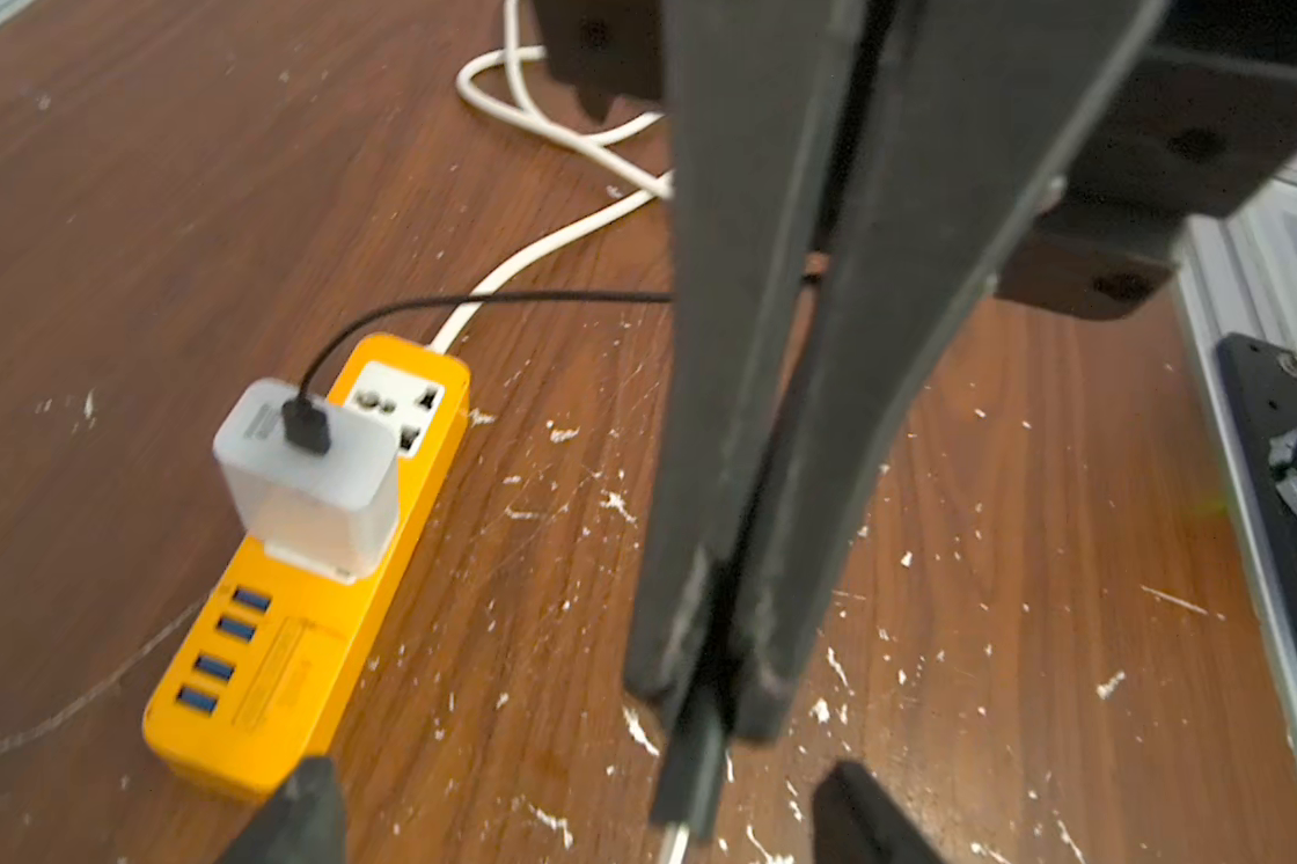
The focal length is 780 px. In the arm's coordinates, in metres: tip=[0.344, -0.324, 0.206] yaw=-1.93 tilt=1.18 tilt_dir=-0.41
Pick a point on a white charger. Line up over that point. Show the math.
White charger: pixel (319, 502)
Spot straight below the gripper: (572, 777)
Gap right in the picture ≈ -0.061 m
Gap up in the picture ≈ 0.090 m
Picture right, in the arm's axes = (cos(yaw), sin(yaw)) = (cos(-1.93), sin(-1.93)) = (-0.352, -0.936)
Picture up, in the arm's axes = (-sin(yaw), cos(yaw)) = (0.936, -0.352)
Move = gap right × picture right + gap up × picture up = -0.061 × (-0.352, -0.936) + 0.090 × (0.936, -0.352) = (0.106, 0.025) m
Goal = tip + move = (0.344, -0.324) + (0.106, 0.025) = (0.450, -0.299) m
Distance to move = √(0.106² + 0.025²) = 0.109 m
Lined up already (within 0.02 m)? 0.109 ≥ 0.02, so no
